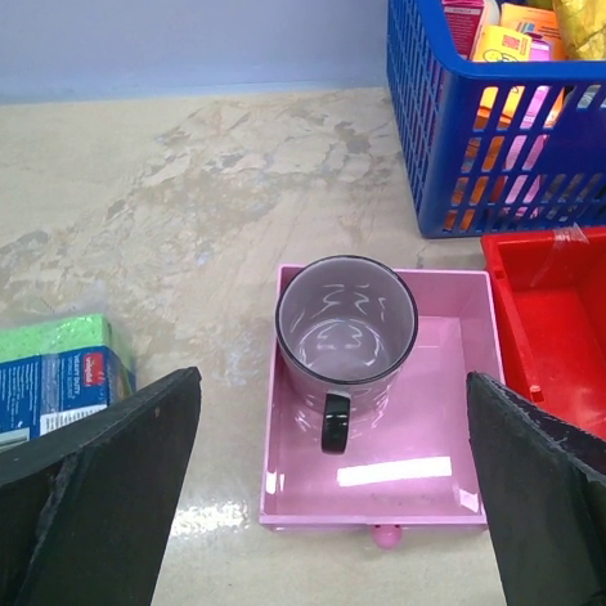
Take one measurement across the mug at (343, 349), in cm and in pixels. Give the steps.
Real size: about 8.7 cm
Edges: (290, 375), (417, 315)
Size in the image = sqrt((417 - 290)^2 + (375 - 315)^2) = 140 px
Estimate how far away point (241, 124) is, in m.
0.511
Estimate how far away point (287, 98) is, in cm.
53.4
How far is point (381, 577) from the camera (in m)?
0.325
